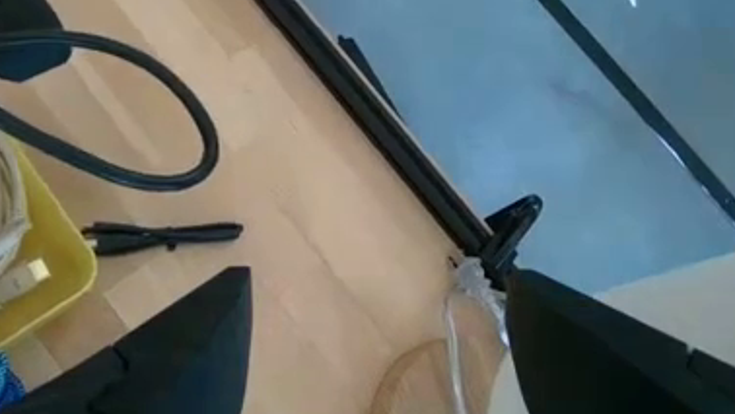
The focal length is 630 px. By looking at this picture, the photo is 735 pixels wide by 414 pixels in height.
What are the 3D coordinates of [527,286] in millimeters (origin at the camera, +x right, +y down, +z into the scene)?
(25, 12, 101)

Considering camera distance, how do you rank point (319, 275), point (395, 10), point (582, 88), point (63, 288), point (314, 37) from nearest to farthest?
point (63, 288), point (319, 275), point (314, 37), point (395, 10), point (582, 88)

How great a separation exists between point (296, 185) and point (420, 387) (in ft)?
0.58

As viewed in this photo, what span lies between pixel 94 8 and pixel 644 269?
1.57 metres

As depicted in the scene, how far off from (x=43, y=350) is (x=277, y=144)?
223mm

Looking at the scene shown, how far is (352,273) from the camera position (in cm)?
49.2

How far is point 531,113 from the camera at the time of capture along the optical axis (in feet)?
5.61

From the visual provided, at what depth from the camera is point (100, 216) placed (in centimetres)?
43.5

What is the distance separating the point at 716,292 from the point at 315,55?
0.37m

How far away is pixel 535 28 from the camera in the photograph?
180.8cm

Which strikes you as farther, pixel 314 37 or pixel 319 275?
pixel 314 37

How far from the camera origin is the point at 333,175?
509 millimetres

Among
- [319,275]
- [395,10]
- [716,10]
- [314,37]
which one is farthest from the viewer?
[716,10]

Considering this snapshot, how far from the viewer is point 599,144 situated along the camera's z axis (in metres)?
1.76

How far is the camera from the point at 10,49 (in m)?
0.29

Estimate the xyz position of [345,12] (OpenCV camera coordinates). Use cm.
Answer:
(-5.9, -49.3, 158.3)

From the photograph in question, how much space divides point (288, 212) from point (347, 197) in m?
0.05

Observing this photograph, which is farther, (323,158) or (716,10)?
(716,10)

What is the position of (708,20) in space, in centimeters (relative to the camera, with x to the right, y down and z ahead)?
(109.9, -60.6, 208.7)

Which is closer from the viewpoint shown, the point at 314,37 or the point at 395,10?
the point at 314,37

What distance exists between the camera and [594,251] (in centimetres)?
165.5

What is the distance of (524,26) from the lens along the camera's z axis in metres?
1.79

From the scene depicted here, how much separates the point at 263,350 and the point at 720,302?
30.7cm
